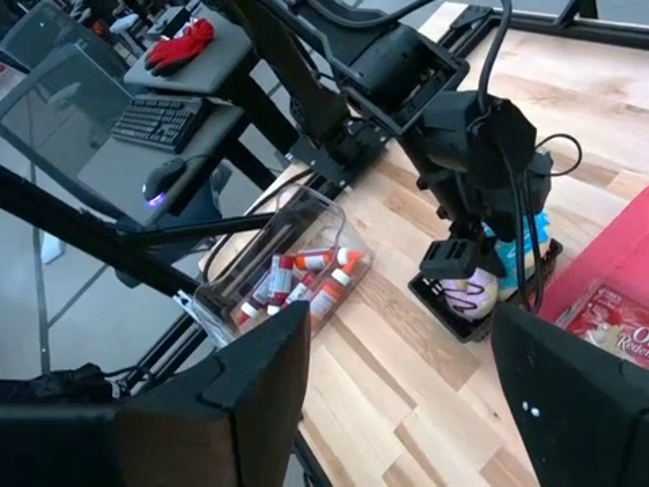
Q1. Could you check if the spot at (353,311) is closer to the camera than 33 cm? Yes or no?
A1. no

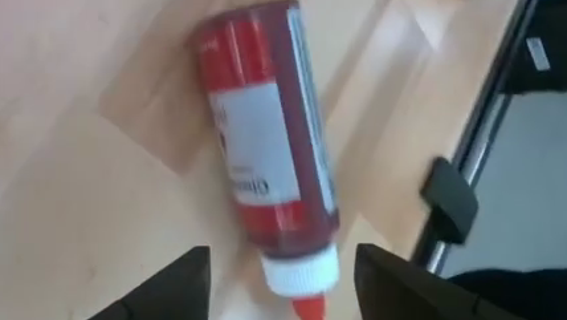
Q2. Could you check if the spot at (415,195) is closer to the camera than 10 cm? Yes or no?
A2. no

